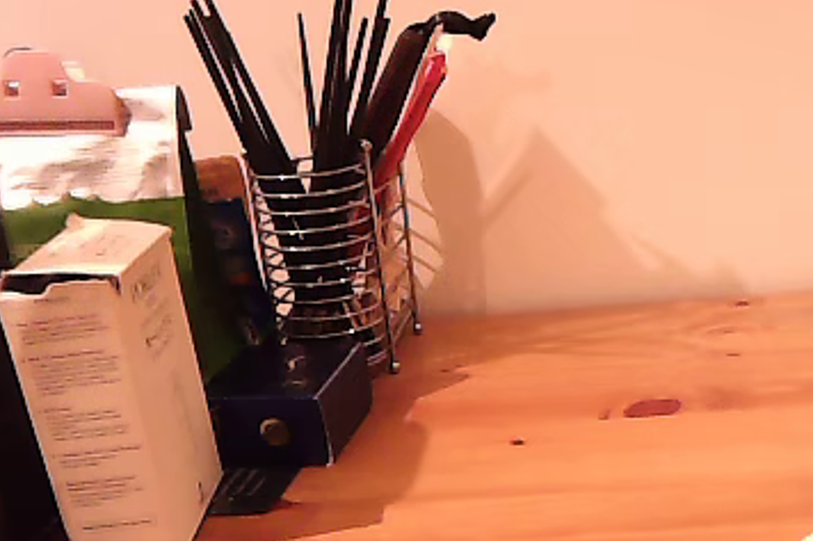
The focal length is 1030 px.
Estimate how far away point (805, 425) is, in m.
0.567
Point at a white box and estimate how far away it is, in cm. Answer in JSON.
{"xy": [92, 311], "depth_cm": 48.1}
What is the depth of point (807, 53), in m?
0.794
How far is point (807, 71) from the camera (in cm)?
80.0
